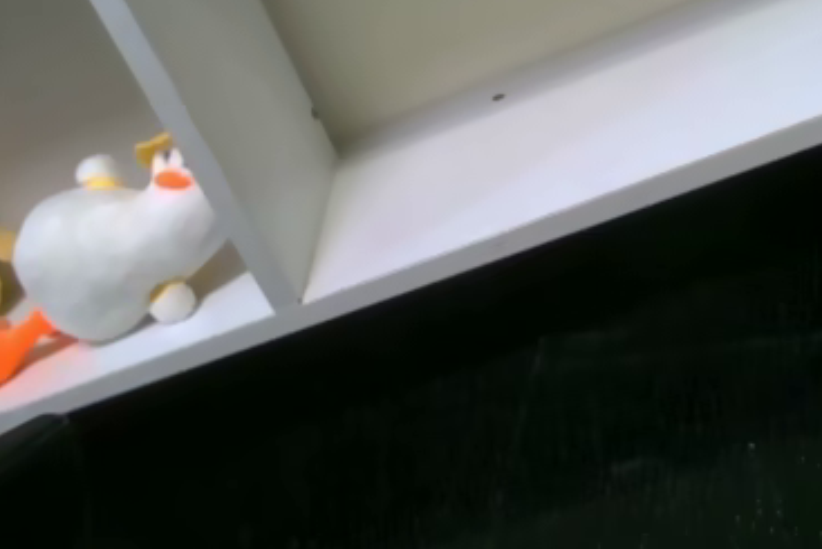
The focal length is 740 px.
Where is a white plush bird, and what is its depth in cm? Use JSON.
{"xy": [115, 245], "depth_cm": 33.9}
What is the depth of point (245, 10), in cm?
40.6
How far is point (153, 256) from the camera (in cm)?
34.2
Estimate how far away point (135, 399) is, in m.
0.49
